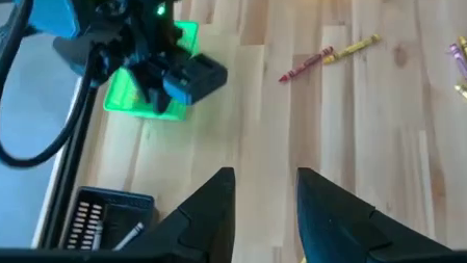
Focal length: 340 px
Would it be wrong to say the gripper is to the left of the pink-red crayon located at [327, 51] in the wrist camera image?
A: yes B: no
B
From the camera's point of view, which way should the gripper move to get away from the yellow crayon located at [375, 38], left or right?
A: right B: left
B
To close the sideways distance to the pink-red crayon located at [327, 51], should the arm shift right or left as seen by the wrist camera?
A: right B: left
A
